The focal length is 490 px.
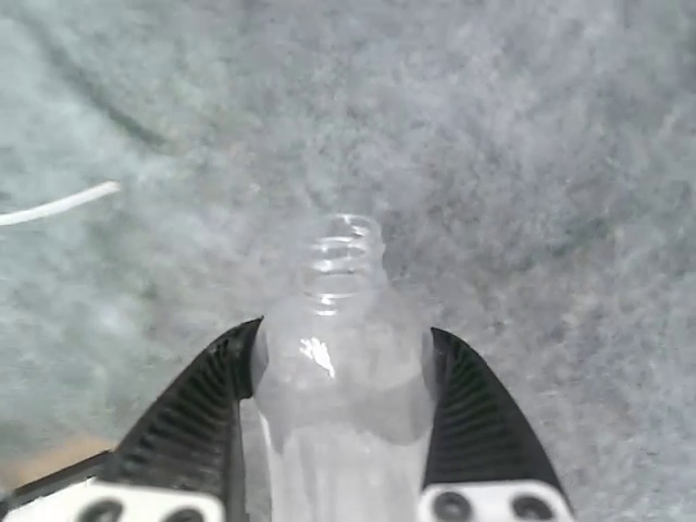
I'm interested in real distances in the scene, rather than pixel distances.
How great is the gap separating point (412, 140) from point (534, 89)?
1.58 inches

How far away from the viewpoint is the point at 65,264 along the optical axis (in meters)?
0.163

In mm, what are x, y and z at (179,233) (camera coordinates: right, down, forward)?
(-59, -9, 161)

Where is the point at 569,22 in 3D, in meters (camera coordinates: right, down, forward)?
(0.062, -0.071, 0.146)

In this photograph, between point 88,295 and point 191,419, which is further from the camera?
point 88,295

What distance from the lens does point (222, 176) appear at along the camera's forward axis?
156 mm

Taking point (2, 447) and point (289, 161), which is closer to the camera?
point (289, 161)

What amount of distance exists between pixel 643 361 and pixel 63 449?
0.225m

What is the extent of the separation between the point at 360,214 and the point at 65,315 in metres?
0.107

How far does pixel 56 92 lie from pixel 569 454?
0.226 metres

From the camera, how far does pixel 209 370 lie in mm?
110

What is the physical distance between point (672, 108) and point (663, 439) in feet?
0.440

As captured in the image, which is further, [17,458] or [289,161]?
[17,458]

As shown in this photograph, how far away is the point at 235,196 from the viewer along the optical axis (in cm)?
15.8

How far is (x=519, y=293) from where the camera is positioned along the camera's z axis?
0.176 meters

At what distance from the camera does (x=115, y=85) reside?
14.6 cm

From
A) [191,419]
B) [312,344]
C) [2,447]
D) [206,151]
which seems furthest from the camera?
[2,447]

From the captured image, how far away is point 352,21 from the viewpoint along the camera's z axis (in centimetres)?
14.3

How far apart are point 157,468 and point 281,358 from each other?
0.151 feet

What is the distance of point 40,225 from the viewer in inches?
6.23

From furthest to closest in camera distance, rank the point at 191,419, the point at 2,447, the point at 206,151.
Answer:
1. the point at 2,447
2. the point at 206,151
3. the point at 191,419

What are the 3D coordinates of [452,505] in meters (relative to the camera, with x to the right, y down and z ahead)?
(0.014, 0.037, 0.075)

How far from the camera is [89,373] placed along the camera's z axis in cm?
17.8
